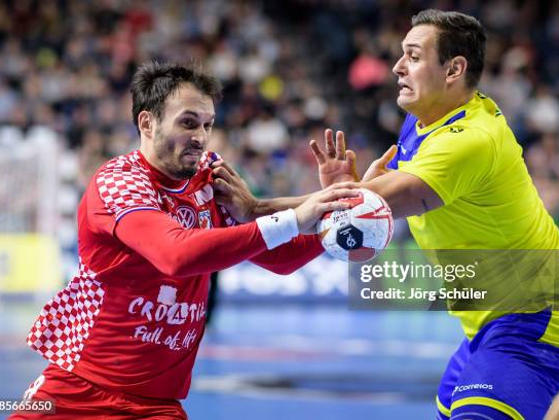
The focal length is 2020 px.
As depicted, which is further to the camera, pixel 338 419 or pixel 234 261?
pixel 338 419

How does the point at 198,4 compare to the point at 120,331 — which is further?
the point at 198,4

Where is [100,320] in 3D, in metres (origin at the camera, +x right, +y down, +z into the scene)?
(-0.79, 0.49, 8.95)

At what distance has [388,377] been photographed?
66.1 feet

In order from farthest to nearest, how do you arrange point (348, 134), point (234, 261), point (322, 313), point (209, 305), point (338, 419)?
point (348, 134)
point (322, 313)
point (209, 305)
point (338, 419)
point (234, 261)

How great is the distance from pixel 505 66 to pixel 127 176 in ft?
96.0

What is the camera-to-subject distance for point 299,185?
103 ft

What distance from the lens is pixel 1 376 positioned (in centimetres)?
1919

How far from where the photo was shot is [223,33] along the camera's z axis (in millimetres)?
38226

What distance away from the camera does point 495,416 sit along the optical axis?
8.65 metres

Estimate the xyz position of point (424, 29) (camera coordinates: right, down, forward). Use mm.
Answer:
(689, -854, 9558)

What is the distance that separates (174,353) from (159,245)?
1.11 m

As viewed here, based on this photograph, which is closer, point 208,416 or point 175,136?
point 175,136

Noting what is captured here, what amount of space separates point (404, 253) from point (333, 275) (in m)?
19.9

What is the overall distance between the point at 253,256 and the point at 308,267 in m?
21.2

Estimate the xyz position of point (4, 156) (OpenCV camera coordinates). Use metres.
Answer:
(-4.25, -0.82, 31.26)

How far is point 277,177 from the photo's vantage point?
3163 centimetres

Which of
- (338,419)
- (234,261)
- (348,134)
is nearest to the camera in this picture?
(234,261)

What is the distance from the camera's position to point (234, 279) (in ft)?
100

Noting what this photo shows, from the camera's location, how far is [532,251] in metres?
9.52

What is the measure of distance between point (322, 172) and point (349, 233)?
2005 mm

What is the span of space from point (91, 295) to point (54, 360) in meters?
0.34

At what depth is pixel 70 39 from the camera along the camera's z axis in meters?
37.0
